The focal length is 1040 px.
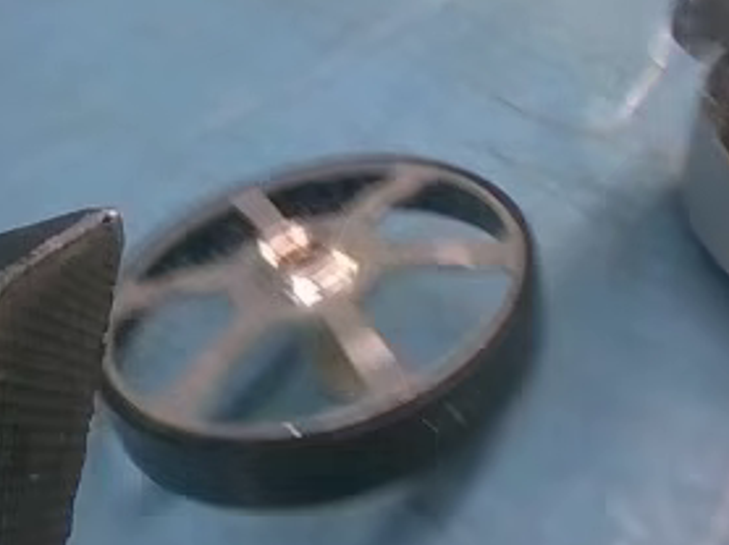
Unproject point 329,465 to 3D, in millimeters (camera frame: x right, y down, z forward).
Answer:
(-5, 31, 170)

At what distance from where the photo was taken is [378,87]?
0.918 feet

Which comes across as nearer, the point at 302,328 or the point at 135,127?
the point at 302,328

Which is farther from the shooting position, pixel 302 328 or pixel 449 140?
pixel 449 140

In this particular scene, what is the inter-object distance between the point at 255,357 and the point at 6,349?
12.2 centimetres

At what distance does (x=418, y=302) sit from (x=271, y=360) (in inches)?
1.63

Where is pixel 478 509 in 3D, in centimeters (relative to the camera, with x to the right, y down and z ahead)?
(2.1, 4.2, 19.1)

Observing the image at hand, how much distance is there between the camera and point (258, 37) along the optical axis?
0.301 meters

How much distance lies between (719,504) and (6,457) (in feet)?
0.494

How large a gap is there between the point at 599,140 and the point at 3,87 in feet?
0.538

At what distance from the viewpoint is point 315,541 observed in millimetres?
188

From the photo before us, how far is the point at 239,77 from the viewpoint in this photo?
0.944 feet

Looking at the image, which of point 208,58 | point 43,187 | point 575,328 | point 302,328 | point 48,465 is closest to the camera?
point 48,465

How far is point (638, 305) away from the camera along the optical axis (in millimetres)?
226

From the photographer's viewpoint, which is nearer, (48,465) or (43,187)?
(48,465)

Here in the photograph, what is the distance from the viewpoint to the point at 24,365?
0.081 m

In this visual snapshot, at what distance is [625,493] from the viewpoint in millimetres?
195

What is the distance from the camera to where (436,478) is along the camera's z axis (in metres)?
0.195

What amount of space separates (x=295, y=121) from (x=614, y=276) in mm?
94

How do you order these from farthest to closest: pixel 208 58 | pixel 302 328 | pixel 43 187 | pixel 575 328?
pixel 208 58 > pixel 43 187 > pixel 575 328 > pixel 302 328

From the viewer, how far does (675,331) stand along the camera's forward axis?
222 millimetres

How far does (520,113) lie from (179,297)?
0.115 m

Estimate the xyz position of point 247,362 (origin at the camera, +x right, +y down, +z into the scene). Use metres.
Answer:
(-0.022, 0.017, 0.198)
